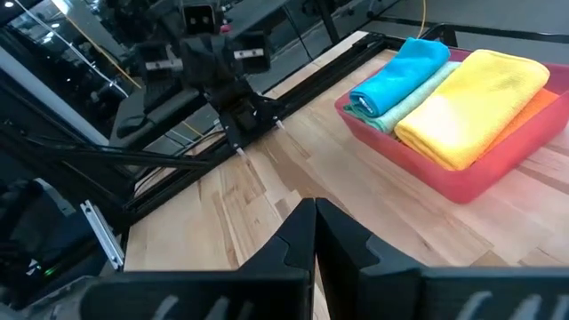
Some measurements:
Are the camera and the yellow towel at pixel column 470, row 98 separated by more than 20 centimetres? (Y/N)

Y.

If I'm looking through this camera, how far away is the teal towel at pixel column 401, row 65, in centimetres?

45.1

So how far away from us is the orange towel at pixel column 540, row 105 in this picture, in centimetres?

32.7

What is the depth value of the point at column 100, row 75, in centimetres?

312.8

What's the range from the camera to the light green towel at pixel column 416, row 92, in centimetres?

41.7

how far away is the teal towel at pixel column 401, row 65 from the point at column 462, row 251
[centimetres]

28.9

